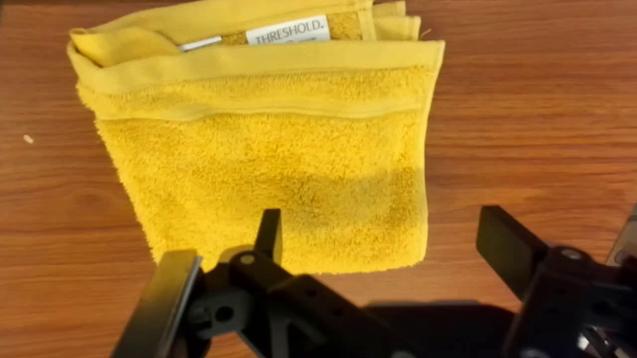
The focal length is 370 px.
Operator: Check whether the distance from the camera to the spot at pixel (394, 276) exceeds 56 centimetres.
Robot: No
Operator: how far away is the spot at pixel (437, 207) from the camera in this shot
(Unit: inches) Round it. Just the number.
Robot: 10
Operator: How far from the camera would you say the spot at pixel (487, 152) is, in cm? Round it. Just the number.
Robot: 23
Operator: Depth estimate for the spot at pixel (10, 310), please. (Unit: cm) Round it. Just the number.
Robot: 26
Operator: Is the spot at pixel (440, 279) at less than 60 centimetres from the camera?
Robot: Yes
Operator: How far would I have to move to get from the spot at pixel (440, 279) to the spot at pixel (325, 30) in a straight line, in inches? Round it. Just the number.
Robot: 8
